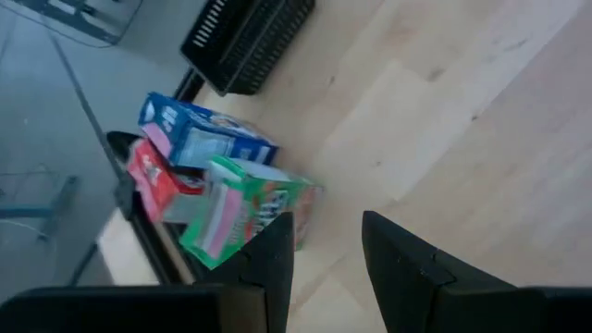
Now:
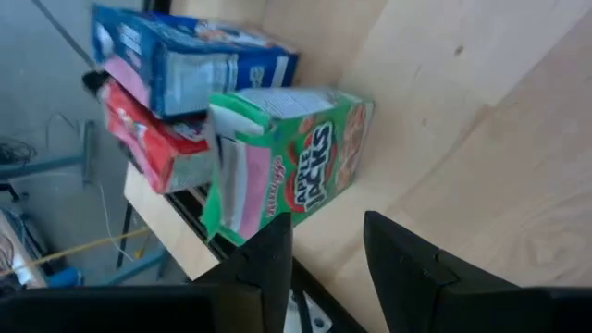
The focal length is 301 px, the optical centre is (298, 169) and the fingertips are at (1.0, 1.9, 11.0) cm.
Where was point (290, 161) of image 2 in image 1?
[253, 207]
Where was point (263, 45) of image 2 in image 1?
[253, 136]
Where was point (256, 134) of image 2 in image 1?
[236, 181]
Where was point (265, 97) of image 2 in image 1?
[246, 164]
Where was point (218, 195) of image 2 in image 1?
[200, 221]
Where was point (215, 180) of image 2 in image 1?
[200, 210]
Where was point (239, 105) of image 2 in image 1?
[228, 163]
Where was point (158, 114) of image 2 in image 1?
[173, 163]
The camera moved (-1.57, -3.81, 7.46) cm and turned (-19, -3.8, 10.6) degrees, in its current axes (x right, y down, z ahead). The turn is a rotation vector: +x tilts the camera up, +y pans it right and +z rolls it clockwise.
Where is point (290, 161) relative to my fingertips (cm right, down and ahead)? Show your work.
Same point in image 1: (253, 207)
Lens distortion: small
Corrected for the turn = (253, 207) rotated by (19, 3.8, -10.6) degrees = (271, 113)
Parallax in y = 113 - 161 = -48 px
Pixels from centre = 113 - 169 = -56 px
Depth = (focal length * move down - pixels from centre * move ahead) / parallax = (301 * (-3.81) - (-56) * 7.46) / (-48) = (-1146.81 - (-417.76)) / (-48) = -729.05 / (-48) = 15.2 cm
Right of the camera = (x - centre x) * depth / focal length = (290 - 298) * 15.2 / 301 = -0.4 cm
Down from the camera = (y - centre y) * depth / focal length = (161 - 169) * 15.2 / 301 = -0.4 cm
From the fingertips = (right, down, depth) - fingertips = (-0.4, -0.4, 15.2) - (1.0, 1.9, 11.0) = (-1.4, -2.3, 4.2) cm
Would closing now pinch that exact spot? no
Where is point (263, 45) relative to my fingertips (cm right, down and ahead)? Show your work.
Same point in image 1: (253, 136)
Lens distortion: small
Corrected for the turn = (253, 136) rotated by (19, 3.8, -10.6) degrees = (255, 37)
Parallax in x = 255 - 263 = -8 px, too small to triangulate
Estimated depth ≈ 21.9 cm
Right of the camera = (x - centre x) * depth / focal length = (263 - 298) * 21.9 / 301 = -2.5 cm
Down from the camera = (y - centre y) * depth / focal length = (45 - 169) * 21.9 / 301 = -9.0 cm
From the fingertips = (right, down, depth) - fingertips = (-2.5, -9.0, 21.9) - (1.0, 1.9, 11.0) = (-3.5, -10.9, 10.9) cm
Would closing now pinch that exact spot? no
